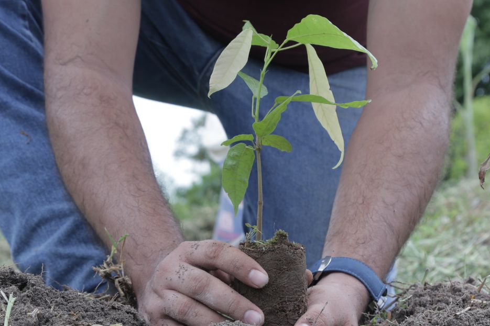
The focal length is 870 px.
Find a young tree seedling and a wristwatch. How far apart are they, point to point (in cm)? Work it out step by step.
Young tree seedling: at (272, 116), depth ≈ 68.2 cm
Wristwatch: at (359, 274), depth ≈ 79.9 cm
Gap across the image ≈ 15.3 cm
Depth gap = 79.9 - 68.2 = 11.7 cm
Straight-line distance = √(gap across the image² + depth gap²) = √(15.3² + 11.7²) = 19.3 cm
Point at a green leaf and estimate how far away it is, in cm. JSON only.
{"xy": [326, 94], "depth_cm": 68.5}
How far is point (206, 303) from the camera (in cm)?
72.3
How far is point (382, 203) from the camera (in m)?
0.877
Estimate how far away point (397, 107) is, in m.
0.934
